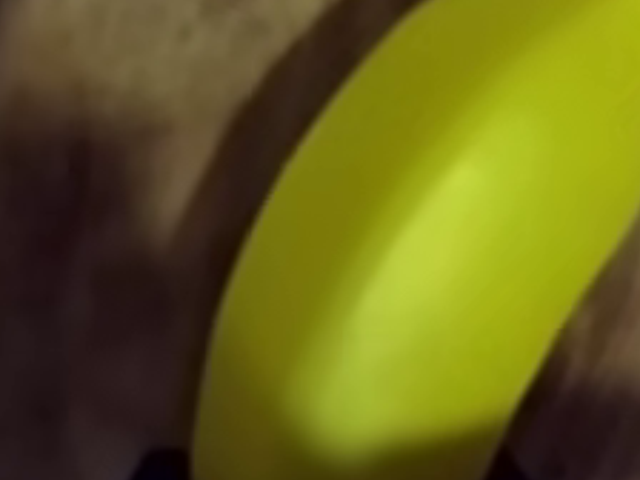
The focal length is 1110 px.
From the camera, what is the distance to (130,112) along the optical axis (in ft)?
0.425

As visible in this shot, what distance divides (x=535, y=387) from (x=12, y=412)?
0.237 feet

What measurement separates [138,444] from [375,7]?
68mm

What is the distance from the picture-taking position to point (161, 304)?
0.465ft

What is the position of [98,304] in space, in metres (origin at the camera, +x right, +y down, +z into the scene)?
(-0.028, 0.008, 0.141)

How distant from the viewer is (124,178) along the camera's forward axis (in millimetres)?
133

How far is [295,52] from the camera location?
0.129 m

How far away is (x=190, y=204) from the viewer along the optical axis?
5.34 inches

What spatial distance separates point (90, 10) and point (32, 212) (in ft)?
0.088

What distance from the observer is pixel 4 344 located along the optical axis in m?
0.142

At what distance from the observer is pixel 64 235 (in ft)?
0.445

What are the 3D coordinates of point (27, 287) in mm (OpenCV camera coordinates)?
(-37, 6, 139)

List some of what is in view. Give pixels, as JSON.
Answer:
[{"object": "banana", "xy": [438, 284]}]

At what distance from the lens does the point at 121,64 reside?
4.98 inches
